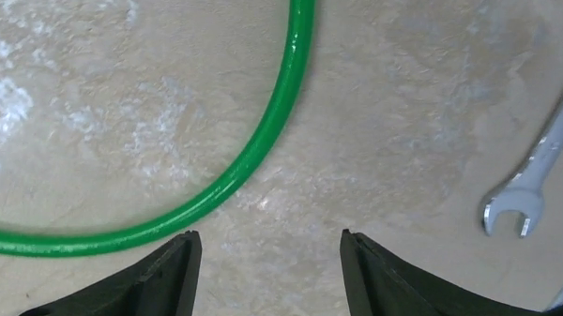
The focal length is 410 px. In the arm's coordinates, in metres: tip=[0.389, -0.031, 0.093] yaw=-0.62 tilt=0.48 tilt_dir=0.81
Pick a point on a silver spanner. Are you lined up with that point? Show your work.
Silver spanner: at (516, 196)
Where the gripper would land: (259, 178)
Error right in the picture ≈ 0.147 m
Error up in the picture ≈ -0.014 m
Picture right, in the arm's axes = (cos(yaw), sin(yaw)) = (cos(-0.62), sin(-0.62)) = (0.814, -0.581)
Picture up, in the arm's axes = (-sin(yaw), cos(yaw)) = (0.581, 0.814)
Move = error right × picture right + error up × picture up = 0.147 × (0.814, -0.581) + (-0.014) × (0.581, 0.814) = (0.112, -0.097) m
Goal = tip + move = (0.389, -0.031) + (0.112, -0.097) = (0.501, -0.128) m
Length of the move = √(0.112² + (-0.097)²) = 0.148 m
Lined up (within 0.02 m)? 0.148 ≥ 0.02, so no
